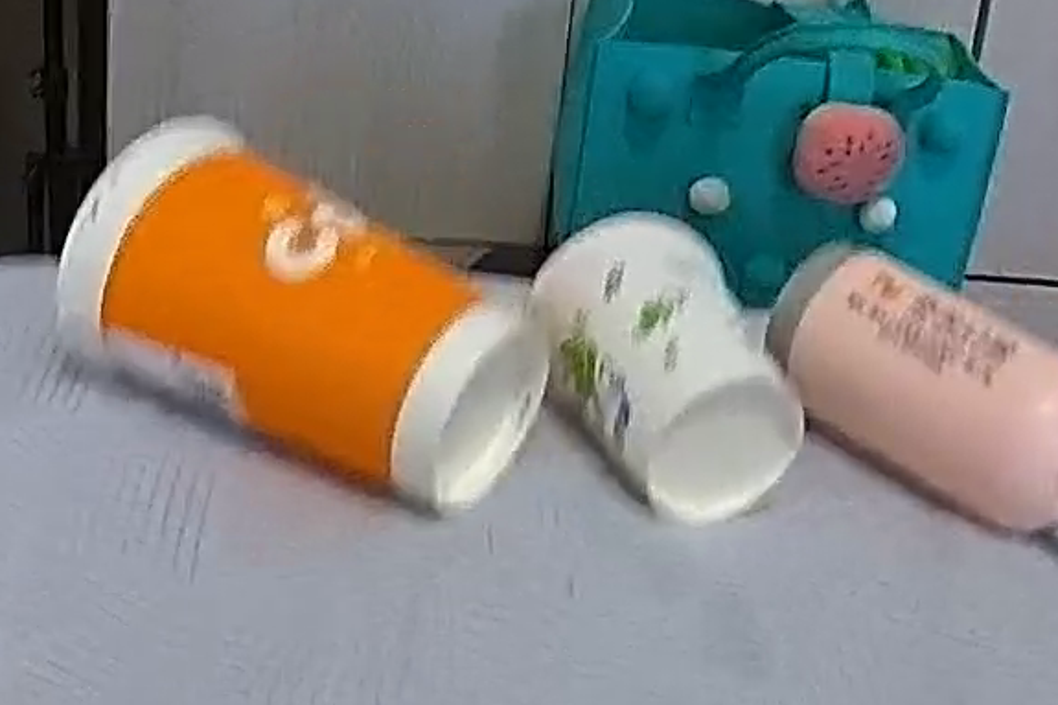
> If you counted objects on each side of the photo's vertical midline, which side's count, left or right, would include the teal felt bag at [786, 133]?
Right
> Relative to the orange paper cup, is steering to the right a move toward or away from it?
Away from
